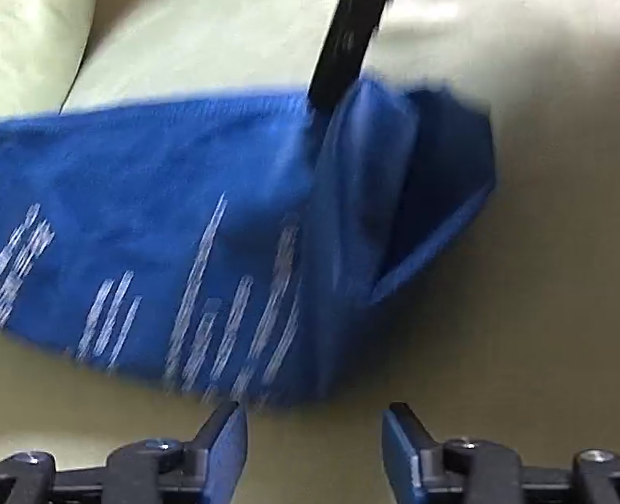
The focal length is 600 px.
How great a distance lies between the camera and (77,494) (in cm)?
8.7

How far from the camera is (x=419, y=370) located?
180mm

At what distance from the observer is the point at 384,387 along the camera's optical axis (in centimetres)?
18.3

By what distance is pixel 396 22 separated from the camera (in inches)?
10.42

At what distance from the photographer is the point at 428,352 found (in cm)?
18.1

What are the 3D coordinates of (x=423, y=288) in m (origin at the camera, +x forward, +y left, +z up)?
(0.193, -0.037, -0.012)

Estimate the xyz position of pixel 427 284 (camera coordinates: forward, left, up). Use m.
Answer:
(0.193, -0.038, -0.011)

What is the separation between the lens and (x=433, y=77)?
0.772 ft

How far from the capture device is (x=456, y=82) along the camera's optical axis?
229mm

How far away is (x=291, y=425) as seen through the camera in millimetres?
192

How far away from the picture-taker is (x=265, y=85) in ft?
1.01
